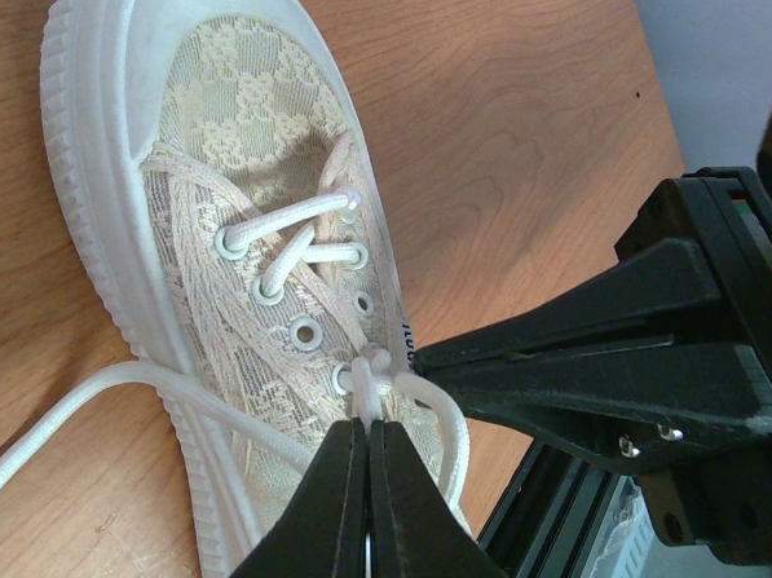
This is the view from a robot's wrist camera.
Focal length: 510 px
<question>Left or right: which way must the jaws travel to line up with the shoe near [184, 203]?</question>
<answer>Going by the photo, left.</answer>
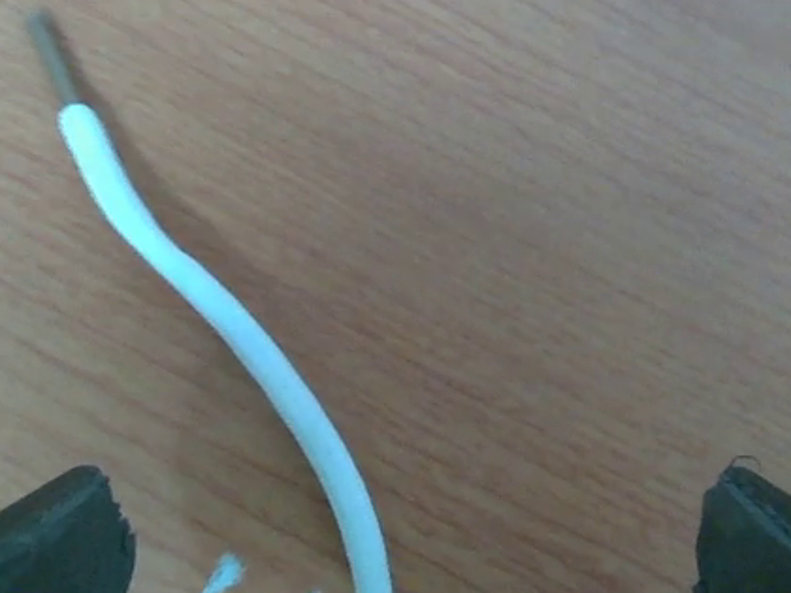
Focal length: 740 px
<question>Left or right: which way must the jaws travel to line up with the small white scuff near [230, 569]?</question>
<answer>Going by the photo, left.</answer>
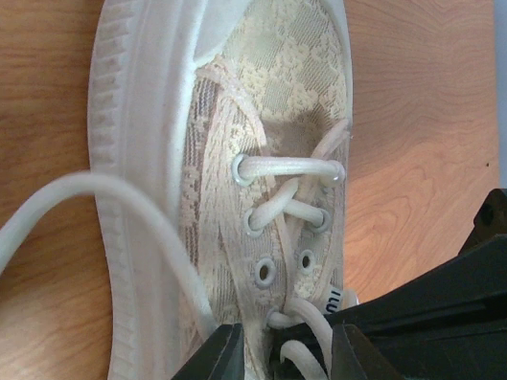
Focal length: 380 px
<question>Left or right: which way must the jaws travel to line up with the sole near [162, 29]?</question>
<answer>Going by the photo, left.</answer>
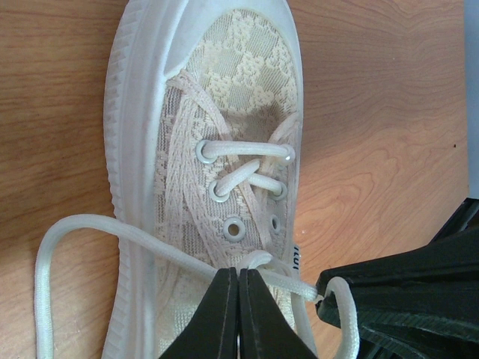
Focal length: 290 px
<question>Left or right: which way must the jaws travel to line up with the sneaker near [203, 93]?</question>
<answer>Going by the photo, left.</answer>
